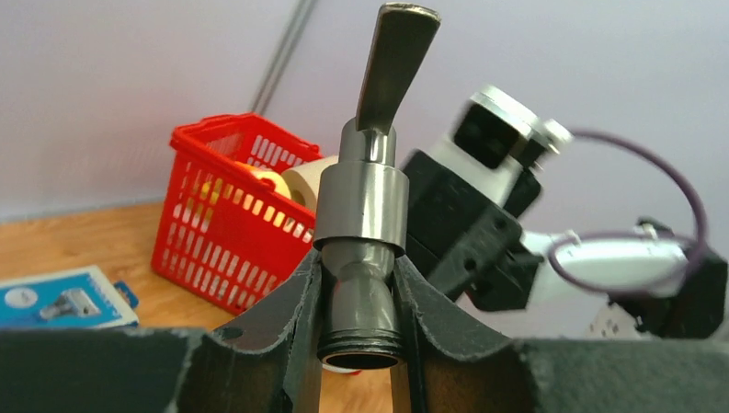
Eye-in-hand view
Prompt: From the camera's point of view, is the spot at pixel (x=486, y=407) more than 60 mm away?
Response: nope

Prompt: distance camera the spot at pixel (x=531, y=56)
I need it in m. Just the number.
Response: 0.748

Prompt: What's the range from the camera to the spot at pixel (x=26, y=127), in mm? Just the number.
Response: 542

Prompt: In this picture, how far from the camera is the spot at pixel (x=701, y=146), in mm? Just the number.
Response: 678

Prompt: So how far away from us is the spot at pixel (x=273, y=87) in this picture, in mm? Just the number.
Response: 938

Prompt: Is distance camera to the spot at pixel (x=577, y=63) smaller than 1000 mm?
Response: yep

